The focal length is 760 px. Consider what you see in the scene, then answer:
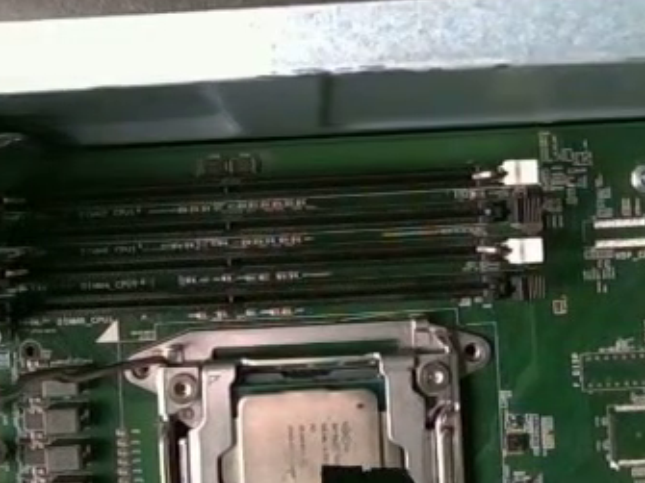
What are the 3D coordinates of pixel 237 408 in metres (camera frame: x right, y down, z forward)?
(-0.023, 0.046, 0.213)

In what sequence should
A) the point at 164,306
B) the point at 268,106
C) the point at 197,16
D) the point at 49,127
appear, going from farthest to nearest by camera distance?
the point at 164,306 → the point at 49,127 → the point at 268,106 → the point at 197,16

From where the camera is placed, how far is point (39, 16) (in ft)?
0.22

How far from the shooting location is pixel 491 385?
0.22 meters

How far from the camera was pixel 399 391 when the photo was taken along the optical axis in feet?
0.70

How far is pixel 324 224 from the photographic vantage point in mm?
216

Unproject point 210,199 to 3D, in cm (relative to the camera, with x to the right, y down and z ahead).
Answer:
(-3.2, -1.2, 21.6)

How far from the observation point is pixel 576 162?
0.712ft

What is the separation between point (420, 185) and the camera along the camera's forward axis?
0.21 meters

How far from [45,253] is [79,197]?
0.02 m

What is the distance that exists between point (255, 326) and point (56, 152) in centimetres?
7.5

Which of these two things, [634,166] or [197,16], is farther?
[634,166]

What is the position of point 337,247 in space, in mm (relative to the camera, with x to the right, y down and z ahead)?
(4, 1, 216)

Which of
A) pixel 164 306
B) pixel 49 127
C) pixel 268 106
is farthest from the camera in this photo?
pixel 164 306

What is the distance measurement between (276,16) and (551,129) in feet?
0.53

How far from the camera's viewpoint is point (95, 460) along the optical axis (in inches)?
8.69

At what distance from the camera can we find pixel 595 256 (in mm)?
218

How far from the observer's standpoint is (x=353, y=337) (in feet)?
0.71

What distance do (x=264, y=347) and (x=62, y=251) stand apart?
0.06 meters

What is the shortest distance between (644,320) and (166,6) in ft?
0.62

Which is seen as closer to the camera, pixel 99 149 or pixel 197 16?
pixel 197 16

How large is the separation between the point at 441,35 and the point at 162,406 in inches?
6.68

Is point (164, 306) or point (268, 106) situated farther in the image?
point (164, 306)
